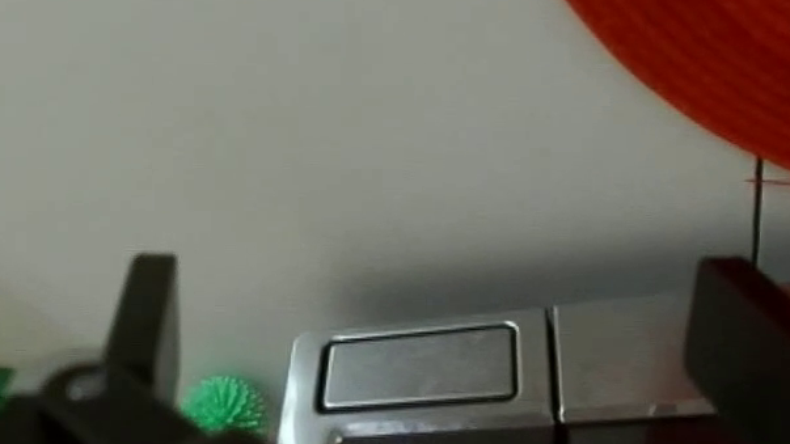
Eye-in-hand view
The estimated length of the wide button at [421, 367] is 63 millimeters.
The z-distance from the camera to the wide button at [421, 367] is 306 millimeters.
